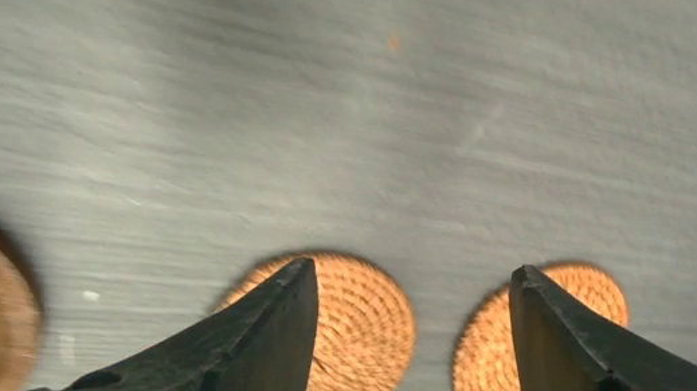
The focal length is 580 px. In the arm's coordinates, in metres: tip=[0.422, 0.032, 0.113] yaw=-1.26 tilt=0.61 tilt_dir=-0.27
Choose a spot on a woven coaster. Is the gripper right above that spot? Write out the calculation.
Woven coaster: pixel (365, 319)
Going straight down, the gripper lands at: (329, 167)
Gap right in the image ≈ 0.012 m
Gap up in the image ≈ -0.072 m
Image right, in the arm's axes = (cos(yaw), sin(yaw)) = (cos(-1.26), sin(-1.26)) = (0.306, -0.952)
Image up, in the arm's axes = (-sin(yaw), cos(yaw)) = (0.952, 0.306)
Move = gap right * image right + gap up * image up = 0.012 * (0.306, -0.952) + (-0.072) * (0.952, 0.306) = (-0.065, -0.033) m
Target = tip + move = (0.422, 0.032) + (-0.065, -0.033) = (0.357, -0.001) m
Distance to move = sqrt((-0.065)^2 + (-0.033)^2) = 0.073 m
Lined up (within 0.02 m)? 0.073 >= 0.02, so no
